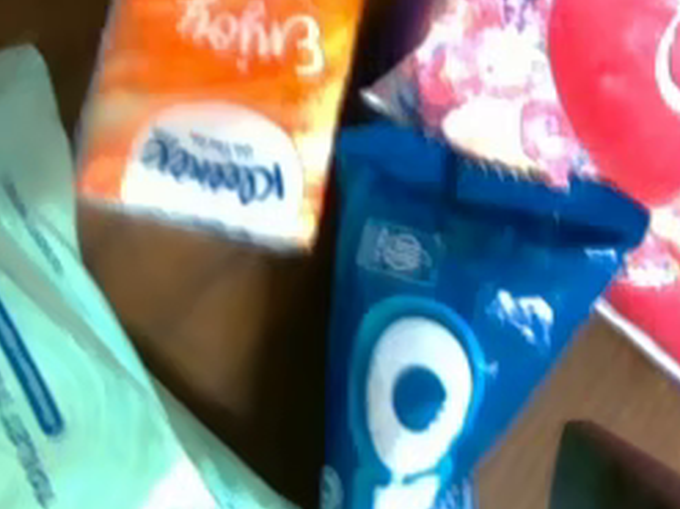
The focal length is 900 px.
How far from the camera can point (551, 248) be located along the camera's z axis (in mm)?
187

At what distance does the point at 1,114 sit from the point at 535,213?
0.110 m

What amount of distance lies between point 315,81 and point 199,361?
0.238ft

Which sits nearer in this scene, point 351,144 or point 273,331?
point 351,144

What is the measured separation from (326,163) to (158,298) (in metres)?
0.054

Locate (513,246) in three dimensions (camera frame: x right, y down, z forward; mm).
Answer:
(34, -2, 187)

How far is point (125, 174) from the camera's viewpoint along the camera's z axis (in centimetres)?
18.0

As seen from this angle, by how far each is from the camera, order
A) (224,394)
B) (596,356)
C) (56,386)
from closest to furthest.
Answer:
1. (56,386)
2. (224,394)
3. (596,356)

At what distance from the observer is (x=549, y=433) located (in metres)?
0.239

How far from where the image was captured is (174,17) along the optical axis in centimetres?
18.3

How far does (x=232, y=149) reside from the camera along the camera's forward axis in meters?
0.184

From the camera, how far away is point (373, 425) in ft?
0.598

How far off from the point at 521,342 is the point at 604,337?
6.6 centimetres

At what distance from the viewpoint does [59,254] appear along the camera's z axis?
0.176m

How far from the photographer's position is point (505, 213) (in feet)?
0.617

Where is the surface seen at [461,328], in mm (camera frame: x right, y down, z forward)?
(23, 14, 184)

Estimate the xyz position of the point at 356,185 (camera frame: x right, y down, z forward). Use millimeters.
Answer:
(3, -15, 193)

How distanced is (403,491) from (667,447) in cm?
9.6

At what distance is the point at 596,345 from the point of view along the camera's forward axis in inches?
9.60

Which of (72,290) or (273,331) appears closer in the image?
(72,290)

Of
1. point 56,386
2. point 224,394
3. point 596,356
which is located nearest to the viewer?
point 56,386

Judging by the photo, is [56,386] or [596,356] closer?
[56,386]

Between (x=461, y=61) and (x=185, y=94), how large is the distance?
5.5cm
